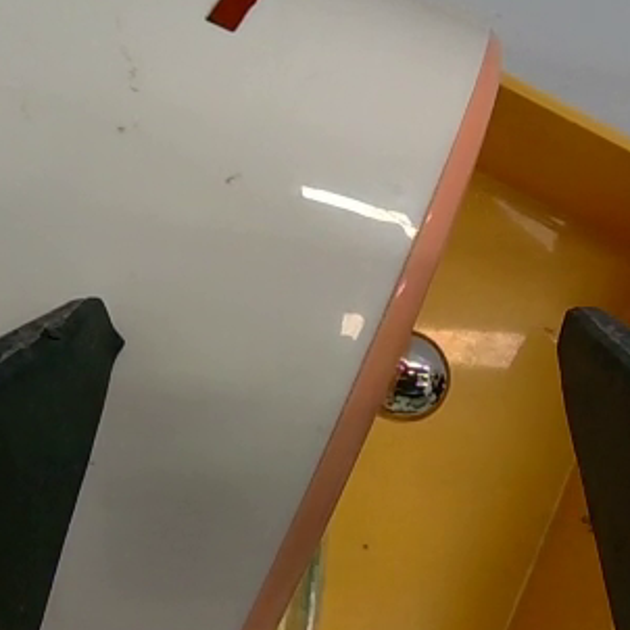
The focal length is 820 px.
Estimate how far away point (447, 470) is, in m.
0.31
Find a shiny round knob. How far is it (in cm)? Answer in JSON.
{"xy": [422, 384], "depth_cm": 19.8}
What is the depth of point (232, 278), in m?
0.16
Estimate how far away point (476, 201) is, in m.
0.33
